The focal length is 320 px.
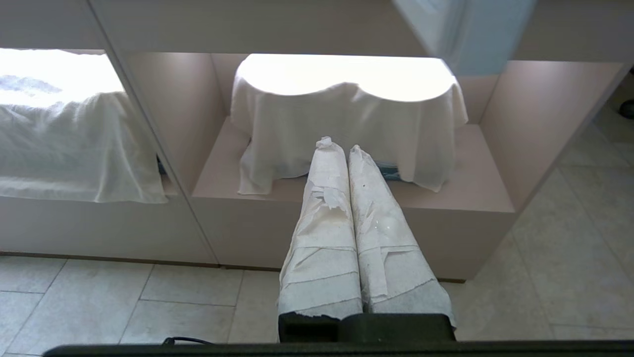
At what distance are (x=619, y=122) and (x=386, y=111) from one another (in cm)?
165.6

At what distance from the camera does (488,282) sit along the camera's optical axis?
1.088 metres

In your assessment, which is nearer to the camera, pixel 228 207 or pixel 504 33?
pixel 504 33

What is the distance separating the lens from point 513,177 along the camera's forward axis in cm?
80.1

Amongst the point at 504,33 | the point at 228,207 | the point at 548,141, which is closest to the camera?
the point at 504,33

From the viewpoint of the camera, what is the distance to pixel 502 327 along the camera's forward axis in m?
0.996

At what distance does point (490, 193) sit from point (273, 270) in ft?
2.384

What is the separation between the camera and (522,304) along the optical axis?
3.426ft

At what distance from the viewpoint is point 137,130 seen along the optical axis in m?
0.794

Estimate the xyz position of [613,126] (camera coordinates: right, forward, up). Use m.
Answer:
(1.474, 1.590, 0.263)

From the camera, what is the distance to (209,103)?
915mm

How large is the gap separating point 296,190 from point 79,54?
0.725 meters

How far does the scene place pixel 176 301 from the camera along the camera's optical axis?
3.485 ft

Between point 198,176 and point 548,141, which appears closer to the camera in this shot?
point 548,141

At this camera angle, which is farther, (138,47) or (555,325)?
(555,325)

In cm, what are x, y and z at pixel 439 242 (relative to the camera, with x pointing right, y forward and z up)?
(34.3, 91.0, -17.9)

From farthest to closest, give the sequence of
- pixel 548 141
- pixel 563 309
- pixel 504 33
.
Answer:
pixel 563 309 → pixel 548 141 → pixel 504 33

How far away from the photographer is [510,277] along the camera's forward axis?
110.3 centimetres

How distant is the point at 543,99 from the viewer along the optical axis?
2.281 feet

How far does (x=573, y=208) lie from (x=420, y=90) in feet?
3.461

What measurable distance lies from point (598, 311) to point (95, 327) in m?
1.615

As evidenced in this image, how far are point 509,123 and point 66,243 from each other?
1406 mm

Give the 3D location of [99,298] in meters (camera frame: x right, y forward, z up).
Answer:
(-0.733, 1.070, -0.399)
